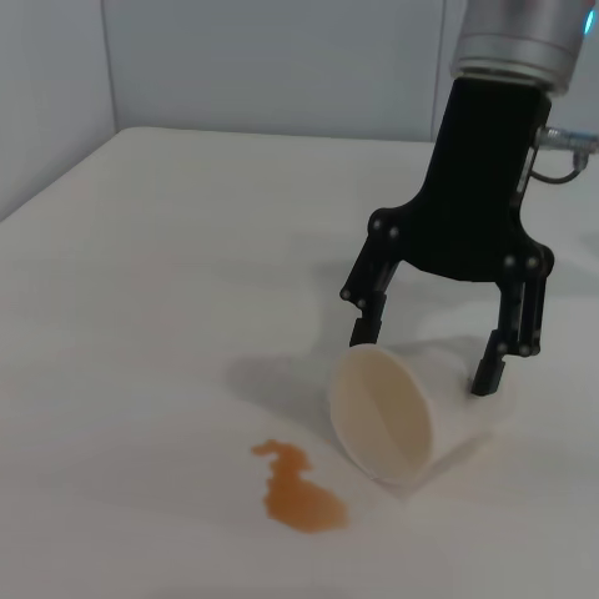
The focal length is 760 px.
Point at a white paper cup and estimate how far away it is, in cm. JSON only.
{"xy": [403, 406], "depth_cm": 39.0}
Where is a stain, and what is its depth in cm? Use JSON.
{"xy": [295, 502], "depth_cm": 38.9}
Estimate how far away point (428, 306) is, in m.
0.561
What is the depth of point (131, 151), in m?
0.896
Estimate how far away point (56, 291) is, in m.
0.594
